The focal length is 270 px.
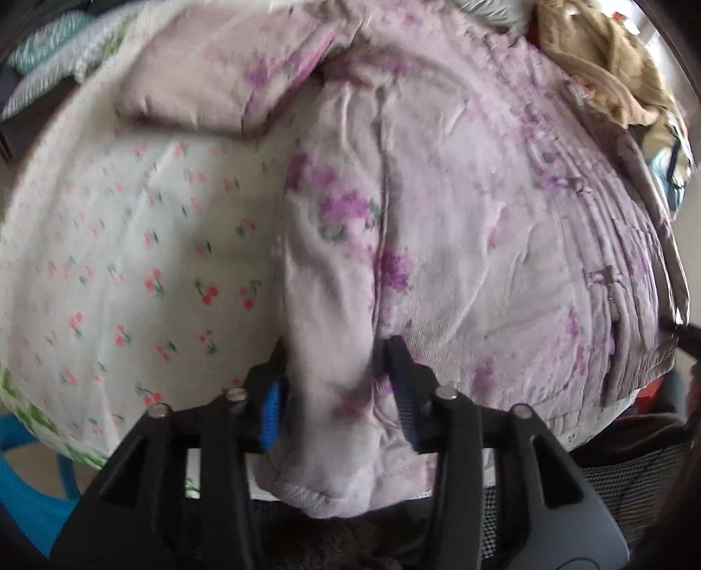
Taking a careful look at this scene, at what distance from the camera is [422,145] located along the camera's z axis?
16.3 cm

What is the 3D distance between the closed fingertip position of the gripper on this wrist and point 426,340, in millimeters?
49

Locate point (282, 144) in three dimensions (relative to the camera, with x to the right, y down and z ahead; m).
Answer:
(-0.046, -0.108, 0.193)

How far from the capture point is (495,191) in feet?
0.599

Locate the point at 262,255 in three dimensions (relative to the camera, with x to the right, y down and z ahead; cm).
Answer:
(-4.9, -1.6, 16.4)

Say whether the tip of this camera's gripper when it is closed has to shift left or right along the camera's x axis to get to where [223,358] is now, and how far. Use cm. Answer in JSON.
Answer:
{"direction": "left", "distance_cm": 6.9}

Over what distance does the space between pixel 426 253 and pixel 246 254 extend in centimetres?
10.9

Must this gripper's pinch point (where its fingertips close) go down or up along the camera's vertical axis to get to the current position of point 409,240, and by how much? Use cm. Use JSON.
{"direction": "up", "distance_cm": 5.7}

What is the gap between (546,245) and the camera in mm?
180

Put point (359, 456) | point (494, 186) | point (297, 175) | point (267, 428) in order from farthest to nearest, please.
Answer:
point (494, 186) → point (297, 175) → point (359, 456) → point (267, 428)

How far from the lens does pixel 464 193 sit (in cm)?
16.8

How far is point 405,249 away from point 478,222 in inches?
2.70

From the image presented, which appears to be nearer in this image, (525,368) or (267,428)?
(267,428)

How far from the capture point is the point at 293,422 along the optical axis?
0.097m

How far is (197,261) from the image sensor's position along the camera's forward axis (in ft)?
0.513

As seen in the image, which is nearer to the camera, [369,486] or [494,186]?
[369,486]

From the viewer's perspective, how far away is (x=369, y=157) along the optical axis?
0.479 feet

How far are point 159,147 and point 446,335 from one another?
263mm

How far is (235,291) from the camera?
0.156m

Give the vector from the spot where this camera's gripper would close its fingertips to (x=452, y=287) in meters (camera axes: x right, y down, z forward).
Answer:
(0.066, -0.031, 0.019)

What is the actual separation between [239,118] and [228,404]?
200mm

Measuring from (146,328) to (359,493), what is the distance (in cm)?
15.3

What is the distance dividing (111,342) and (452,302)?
218mm

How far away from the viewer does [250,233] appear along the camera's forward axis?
0.167 metres

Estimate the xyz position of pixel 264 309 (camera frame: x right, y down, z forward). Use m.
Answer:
(-0.045, 0.017, 0.156)

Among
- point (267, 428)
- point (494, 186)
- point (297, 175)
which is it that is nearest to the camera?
point (267, 428)

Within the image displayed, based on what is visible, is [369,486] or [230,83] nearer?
[369,486]
